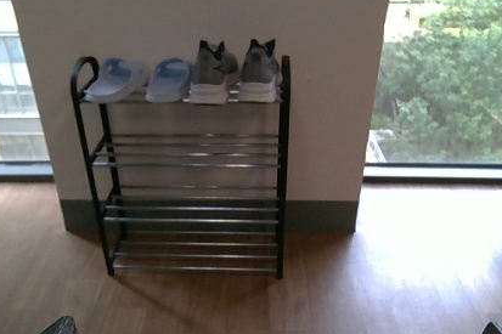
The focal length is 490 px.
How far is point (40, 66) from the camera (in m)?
1.283
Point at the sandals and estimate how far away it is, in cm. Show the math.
Location: (142, 79)
Endpoints: (97, 80), (147, 80)
Apparent span = 147 − 97 = 50 px
Real span ≈ 12.3 cm
Distance from the camera = focal length × real span ÷ apparent span = 490 × 12.3 ÷ 50 = 120.5 cm
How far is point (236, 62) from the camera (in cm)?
119.6
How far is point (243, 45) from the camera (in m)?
1.229
